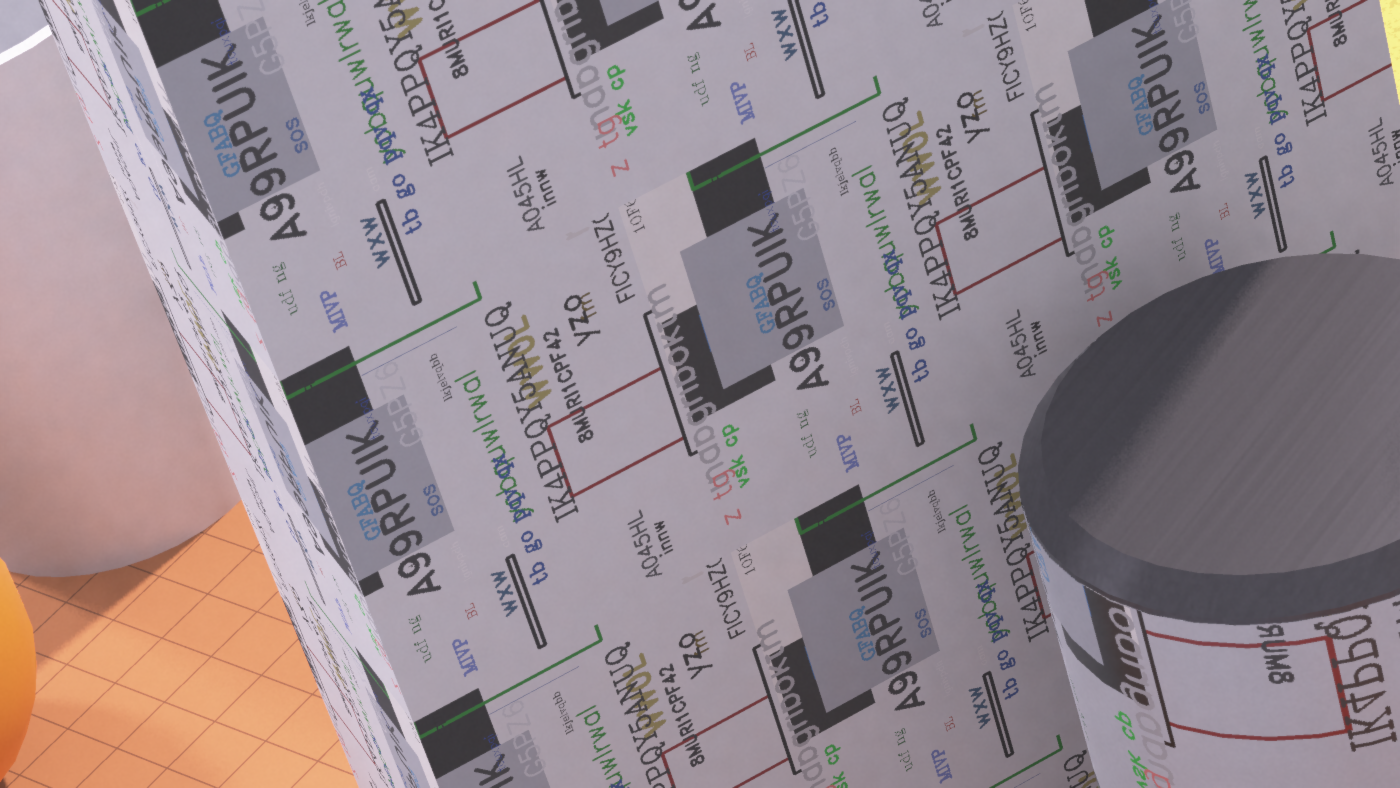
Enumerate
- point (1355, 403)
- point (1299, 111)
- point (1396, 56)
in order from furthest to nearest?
1. point (1396, 56)
2. point (1299, 111)
3. point (1355, 403)

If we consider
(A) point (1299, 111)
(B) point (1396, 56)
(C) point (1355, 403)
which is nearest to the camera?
(C) point (1355, 403)

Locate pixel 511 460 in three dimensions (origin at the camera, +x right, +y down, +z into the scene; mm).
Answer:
(-25, 9, 627)

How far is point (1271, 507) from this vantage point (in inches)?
23.71

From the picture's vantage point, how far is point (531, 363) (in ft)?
2.035

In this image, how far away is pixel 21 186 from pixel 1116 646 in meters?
0.247

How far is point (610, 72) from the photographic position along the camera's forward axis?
604 mm

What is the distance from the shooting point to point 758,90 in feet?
2.021

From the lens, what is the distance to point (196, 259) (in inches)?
24.34

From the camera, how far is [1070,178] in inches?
25.49

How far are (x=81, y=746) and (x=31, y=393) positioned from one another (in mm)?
62

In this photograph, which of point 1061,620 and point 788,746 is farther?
point 788,746

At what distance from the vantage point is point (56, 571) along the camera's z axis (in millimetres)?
840

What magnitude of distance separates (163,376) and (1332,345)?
0.863ft

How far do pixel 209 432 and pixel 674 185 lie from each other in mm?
233

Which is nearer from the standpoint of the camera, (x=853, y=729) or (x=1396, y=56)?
(x=853, y=729)

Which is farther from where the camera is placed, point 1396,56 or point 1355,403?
point 1396,56

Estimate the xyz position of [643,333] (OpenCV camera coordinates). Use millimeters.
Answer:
(-8, -8, 626)

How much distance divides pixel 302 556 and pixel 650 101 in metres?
0.095

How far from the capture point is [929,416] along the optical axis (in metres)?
0.656

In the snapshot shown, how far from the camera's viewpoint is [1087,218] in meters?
0.652

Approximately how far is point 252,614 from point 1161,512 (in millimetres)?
254

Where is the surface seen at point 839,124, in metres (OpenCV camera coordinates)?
(0.019, -0.036, 0.625)
